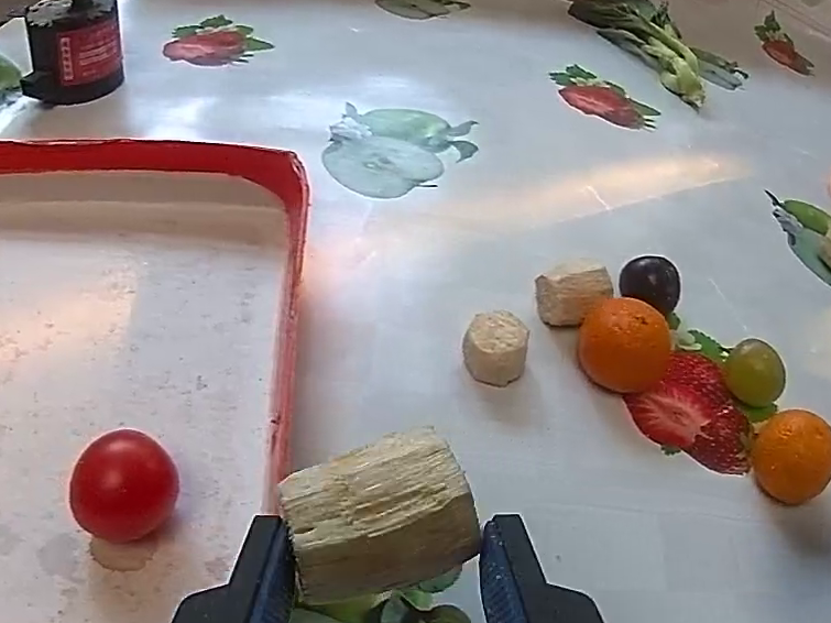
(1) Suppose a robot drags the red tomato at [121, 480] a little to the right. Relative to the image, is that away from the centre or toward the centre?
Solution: Toward the centre
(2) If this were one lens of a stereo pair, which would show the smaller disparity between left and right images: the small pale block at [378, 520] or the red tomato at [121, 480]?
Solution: The red tomato
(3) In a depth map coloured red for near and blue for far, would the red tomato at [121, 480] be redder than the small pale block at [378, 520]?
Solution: No
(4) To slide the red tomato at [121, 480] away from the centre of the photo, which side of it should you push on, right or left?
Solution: Right
